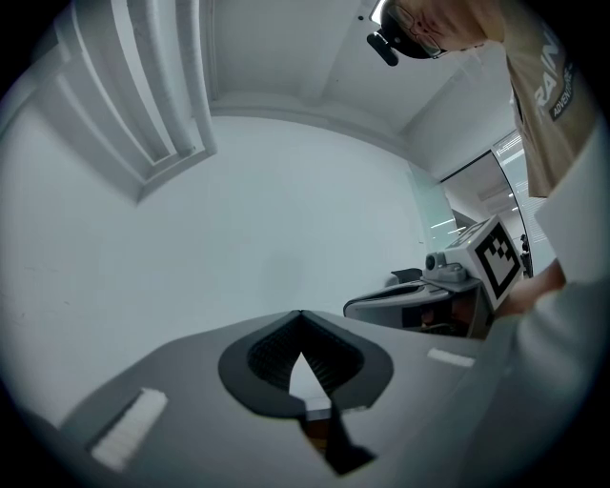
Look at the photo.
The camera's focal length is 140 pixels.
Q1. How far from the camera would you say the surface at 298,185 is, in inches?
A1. Depth: 37.8 in.

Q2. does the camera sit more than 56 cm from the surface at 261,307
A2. yes

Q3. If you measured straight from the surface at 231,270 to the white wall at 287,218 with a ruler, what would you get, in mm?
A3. The distance is about 445 mm.

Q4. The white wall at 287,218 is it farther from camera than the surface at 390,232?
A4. no

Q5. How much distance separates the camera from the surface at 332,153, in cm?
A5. It's about 113.1 cm away.

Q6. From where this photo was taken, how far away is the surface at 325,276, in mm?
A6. Looks like 853 mm.

